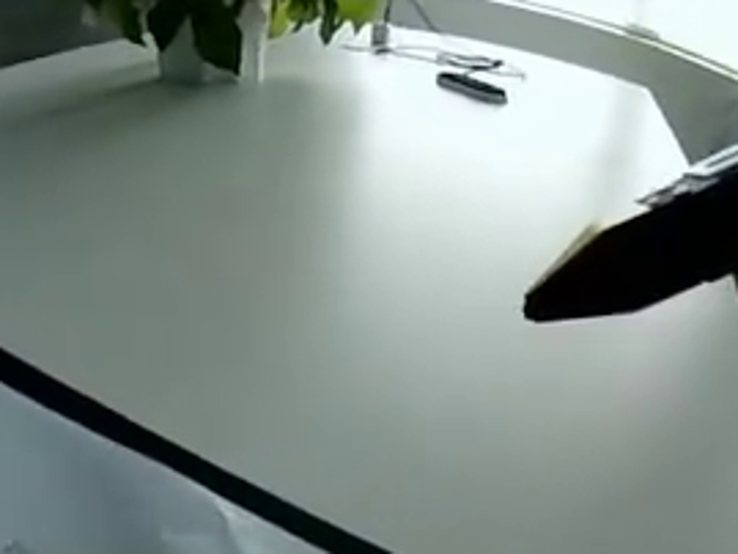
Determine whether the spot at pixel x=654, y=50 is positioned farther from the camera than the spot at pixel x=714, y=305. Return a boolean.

true

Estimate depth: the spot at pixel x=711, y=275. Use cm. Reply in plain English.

That's 14.8 cm.

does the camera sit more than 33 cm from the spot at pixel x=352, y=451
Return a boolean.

false

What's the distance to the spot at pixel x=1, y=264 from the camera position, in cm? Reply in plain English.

Close to 26.6 cm.

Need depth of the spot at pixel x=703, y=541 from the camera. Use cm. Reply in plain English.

Somewhere near 16.3 cm.

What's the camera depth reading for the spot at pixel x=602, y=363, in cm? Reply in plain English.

24.5 cm from the camera.

